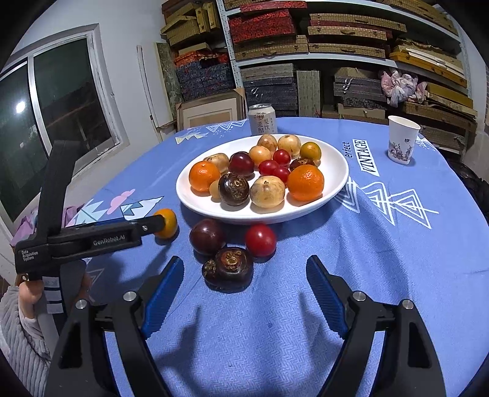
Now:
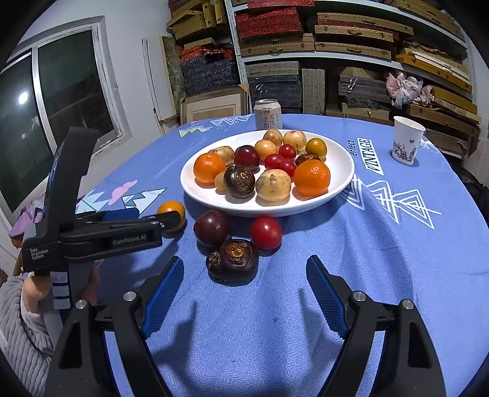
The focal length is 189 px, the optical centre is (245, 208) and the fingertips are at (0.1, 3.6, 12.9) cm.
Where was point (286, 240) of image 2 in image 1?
[280, 247]
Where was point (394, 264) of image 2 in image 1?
[389, 267]
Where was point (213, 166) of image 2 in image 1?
[207, 174]
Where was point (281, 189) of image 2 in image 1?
[274, 196]
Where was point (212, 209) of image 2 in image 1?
[207, 218]
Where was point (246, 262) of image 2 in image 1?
[241, 270]
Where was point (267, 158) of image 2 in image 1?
[261, 165]
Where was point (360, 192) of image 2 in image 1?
[355, 195]
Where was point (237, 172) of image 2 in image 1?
[231, 180]
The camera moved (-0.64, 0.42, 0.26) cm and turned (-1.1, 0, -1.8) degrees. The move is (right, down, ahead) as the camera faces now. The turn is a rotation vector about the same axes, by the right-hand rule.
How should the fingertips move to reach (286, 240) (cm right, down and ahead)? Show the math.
Match in image 1: (280, 247)
Lens distortion: small
Corrected for the turn = (280, 247) rotated by (1.1, 0, 1.8) degrees = (279, 244)
Parallax in x = 279 - 286 = -7 px, too small to triangulate
Depth ~ 18.9 cm
Right of the camera = (x - centre x) * depth / focal length = (286 - 245) * 18.9 / 189 = 4.1 cm
Down from the camera = (y - centre y) * depth / focal length = (240 - 208) * 18.9 / 189 = 3.2 cm
Offset = (right, down, depth) - fingertips = (4.1, 3.2, 18.9) - (0.1, 3.6, 12.9) = (4.0, -0.4, 6.0) cm
Between the fingers? no
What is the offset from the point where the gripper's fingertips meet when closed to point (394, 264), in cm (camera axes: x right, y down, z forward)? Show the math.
Match in image 1: (389, 267)
Lens distortion: too large to triangulate
Depth ~ 13.4 cm
Right of the camera ~ 14.3 cm
Down from the camera ~ 5.5 cm
Offset = (right, down, depth) - fingertips = (14.3, 5.5, 13.4) - (0.1, 3.6, 12.9) = (14.2, 1.9, 0.5) cm
Between the fingers? no
